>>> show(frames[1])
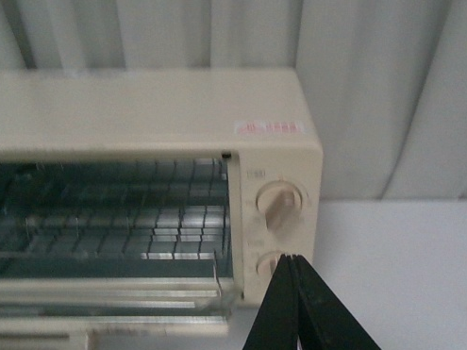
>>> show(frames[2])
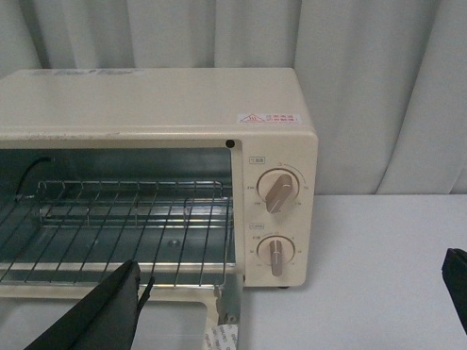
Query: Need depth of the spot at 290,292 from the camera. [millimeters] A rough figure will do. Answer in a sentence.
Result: Seen from the camera, the spot at 290,292 lies at a depth of 411 mm.
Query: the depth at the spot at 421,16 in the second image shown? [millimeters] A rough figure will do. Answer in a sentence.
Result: The camera sees the spot at 421,16 in the second image shown at a depth of 436 mm.
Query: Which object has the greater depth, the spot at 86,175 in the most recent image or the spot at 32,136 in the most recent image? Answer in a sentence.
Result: Checking the spot at 86,175 in the most recent image against the spot at 32,136 in the most recent image, the farther from the camera turns out to be the spot at 86,175 in the most recent image.
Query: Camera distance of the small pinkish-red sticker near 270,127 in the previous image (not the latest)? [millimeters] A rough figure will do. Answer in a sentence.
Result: Along the camera's viewing axis, the small pinkish-red sticker near 270,127 in the previous image (not the latest) is 295 mm out.
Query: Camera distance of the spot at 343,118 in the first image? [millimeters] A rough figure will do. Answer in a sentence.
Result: The camera sees the spot at 343,118 in the first image at a depth of 471 mm.
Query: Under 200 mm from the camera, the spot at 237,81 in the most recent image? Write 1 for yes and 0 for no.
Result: 0
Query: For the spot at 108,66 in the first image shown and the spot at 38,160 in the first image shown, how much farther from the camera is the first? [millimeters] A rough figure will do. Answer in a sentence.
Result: The spot at 108,66 in the first image shown sits deeper in the scene than the spot at 38,160 in the first image shown, by 171 mm.
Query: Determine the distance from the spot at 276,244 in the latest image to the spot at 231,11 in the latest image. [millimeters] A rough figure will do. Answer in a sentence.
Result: A straight line from the spot at 276,244 in the latest image to the spot at 231,11 in the latest image would be 268 mm long.
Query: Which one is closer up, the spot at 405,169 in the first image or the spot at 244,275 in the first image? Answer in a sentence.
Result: Between the spot at 244,275 in the first image and the spot at 405,169 in the first image, the nearer to the camera turns out to be the spot at 244,275 in the first image.
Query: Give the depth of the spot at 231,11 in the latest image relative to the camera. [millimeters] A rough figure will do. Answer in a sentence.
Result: The camera depth at the spot at 231,11 in the latest image is 430 mm.
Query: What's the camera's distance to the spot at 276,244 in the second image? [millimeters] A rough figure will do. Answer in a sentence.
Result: The distance from the camera to the spot at 276,244 in the second image comes out to 350 mm.
